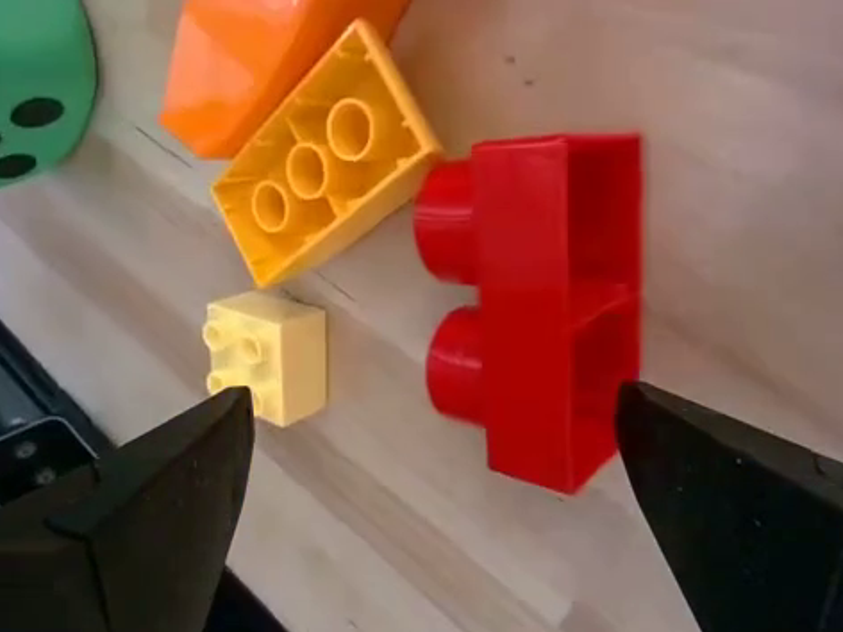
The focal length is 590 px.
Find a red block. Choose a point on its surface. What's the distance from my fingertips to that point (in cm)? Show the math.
Where the fingertips would meet: pixel (451, 420), depth ≈ 10.9 cm
Red block: pixel (529, 211), depth ≈ 9.9 cm
Forward = object depth − fingertip depth = 9.9 − 10.9 = -1.0 cm
Right of the fingertips ≈ 1.2 cm
Down from the fingertips ≈ -3.7 cm
Total distance = √(forward² + right² + down²) = √((-1.0)² + 1.2² + (-3.7)²) = 4.0 cm
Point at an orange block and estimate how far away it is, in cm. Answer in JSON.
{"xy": [250, 43], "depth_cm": 12.7}
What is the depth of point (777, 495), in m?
0.07
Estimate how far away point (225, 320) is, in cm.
17.4
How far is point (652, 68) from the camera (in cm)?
11.1
